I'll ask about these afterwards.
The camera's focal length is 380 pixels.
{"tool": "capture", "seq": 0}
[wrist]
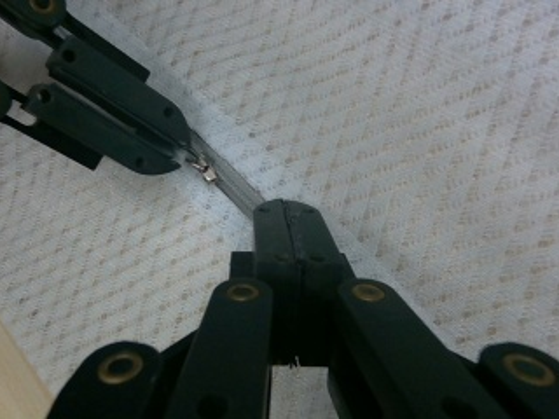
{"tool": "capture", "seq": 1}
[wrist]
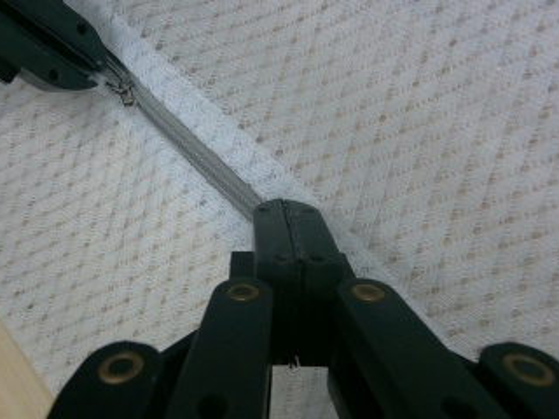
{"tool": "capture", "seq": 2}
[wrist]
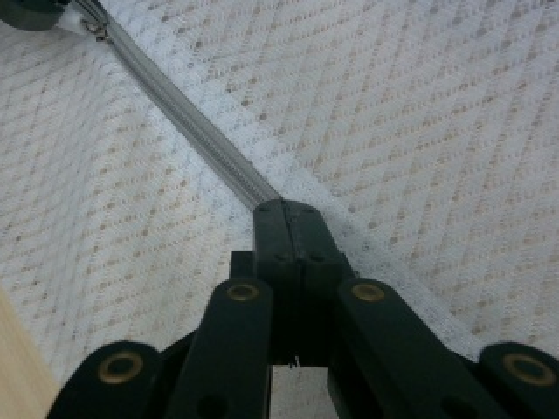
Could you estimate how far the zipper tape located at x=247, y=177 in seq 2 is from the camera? 10.6 centimetres.
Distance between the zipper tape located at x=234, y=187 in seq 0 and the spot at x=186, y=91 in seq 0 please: 3.6 centimetres.
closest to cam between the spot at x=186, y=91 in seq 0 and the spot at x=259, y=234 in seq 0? The spot at x=259, y=234 in seq 0.
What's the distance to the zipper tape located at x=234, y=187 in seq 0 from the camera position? 11.4 centimetres.
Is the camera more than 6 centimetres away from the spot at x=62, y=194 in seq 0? Yes.
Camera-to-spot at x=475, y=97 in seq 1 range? 10.4 centimetres.
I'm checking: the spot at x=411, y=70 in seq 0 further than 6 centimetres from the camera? Yes.
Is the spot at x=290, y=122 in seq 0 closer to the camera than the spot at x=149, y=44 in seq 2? Yes.
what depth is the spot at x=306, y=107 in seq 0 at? 11.2 centimetres.
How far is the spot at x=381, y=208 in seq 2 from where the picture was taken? 11.1 centimetres.
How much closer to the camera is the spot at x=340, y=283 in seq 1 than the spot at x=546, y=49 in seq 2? 3.5 centimetres.
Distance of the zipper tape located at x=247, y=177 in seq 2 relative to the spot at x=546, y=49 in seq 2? 8.7 centimetres.
